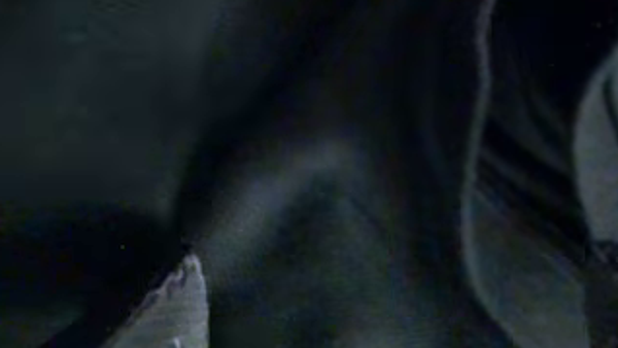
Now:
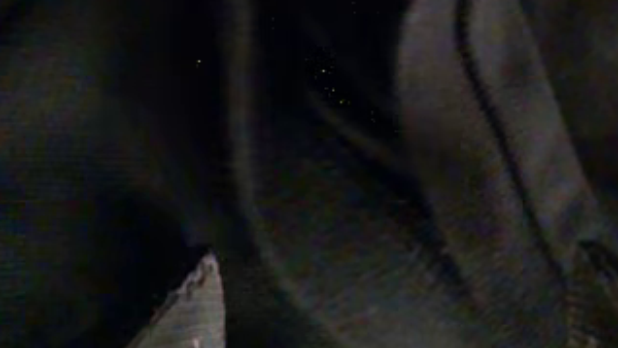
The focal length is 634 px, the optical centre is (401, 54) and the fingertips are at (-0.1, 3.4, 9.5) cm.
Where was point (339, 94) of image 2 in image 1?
[493, 135]
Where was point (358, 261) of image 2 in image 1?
[532, 276]
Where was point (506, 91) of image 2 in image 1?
out of view
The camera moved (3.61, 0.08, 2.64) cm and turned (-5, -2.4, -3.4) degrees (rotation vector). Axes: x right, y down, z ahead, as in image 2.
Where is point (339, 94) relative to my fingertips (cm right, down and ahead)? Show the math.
Same point in image 1: (493, 135)
Lens distortion: small
With the camera's turn undone = (493, 135) rotated by (5, 2.4, 3.4) degrees = (516, 86)
Disparity in x = 516 - 339 = 177 px
Pixels from centre = 516 - 401 = 115 px
Depth = (focal length * move right - pixels from centre * move ahead) / disparity = (634 * 3.61 - 115 * 2.64) / 177 = (2288.74 - 303.6) / 177 = 1985.14 / 177 = 11.2 cm
Right of the camera = (x - centre x) * depth / focal length = (339 - 401) * 11.2 / 634 = -1.1 cm
Down from the camera = (y - centre y) * depth / focal length = (94 - 54) * 11.2 / 634 = 0.7 cm
From the fingertips = (right, down, depth) - fingertips = (-1.1, 0.7, 11.2) - (-0.1, 3.4, 9.5) = (-1.0, -2.7, 1.7) cm
If I closed now, would that point be between the fingertips? no
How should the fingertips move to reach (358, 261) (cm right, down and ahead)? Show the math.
Same point in image 1: (532, 276)
Lens distortion: small
With the camera's turn undone = (532, 276) rotated by (5, 2.4, 3.4) degrees = (544, 225)
Disparity in x = 544 - 358 = 186 px
Pixels from centre = 544 - 401 = 143 px
Depth = (focal length * move right - pixels from centre * move ahead) / disparity = (634 * 3.61 - 143 * 2.64) / 186 = (2288.74 - 377.52) / 186 = 1911.22 / 186 = 10.3 cm
Right of the camera = (x - centre x) * depth / focal length = (358 - 401) * 10.3 / 634 = -0.7 cm
Down from the camera = (y - centre y) * depth / focal length = (261 - 54) * 10.3 / 634 = 3.4 cm
From the fingertips = (right, down, depth) - fingertips = (-0.7, 3.4, 10.3) - (-0.1, 3.4, 9.5) = (-0.6, 0.0, 0.8) cm
If I closed now, would that point be between the fingertips? maybe
